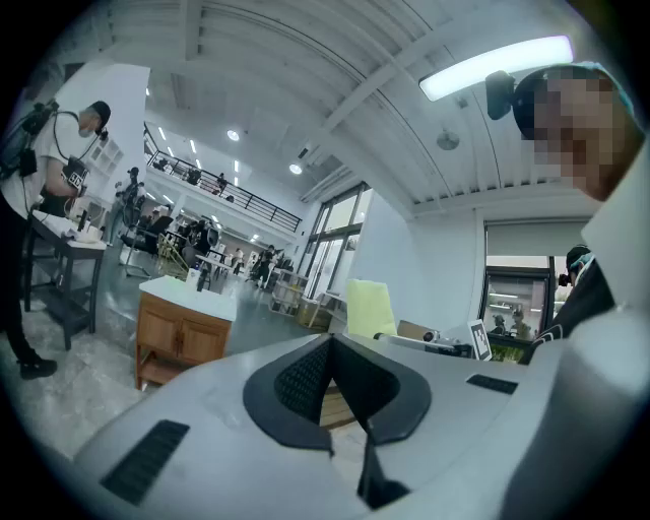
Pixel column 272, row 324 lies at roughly 238 centimetres from the camera.
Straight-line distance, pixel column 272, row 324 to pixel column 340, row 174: 498 centimetres.
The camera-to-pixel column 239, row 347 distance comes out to 146 centimetres.
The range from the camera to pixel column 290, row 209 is 674 centimetres.
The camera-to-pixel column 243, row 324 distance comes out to 202 centimetres.
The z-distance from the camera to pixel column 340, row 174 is 491 centimetres.
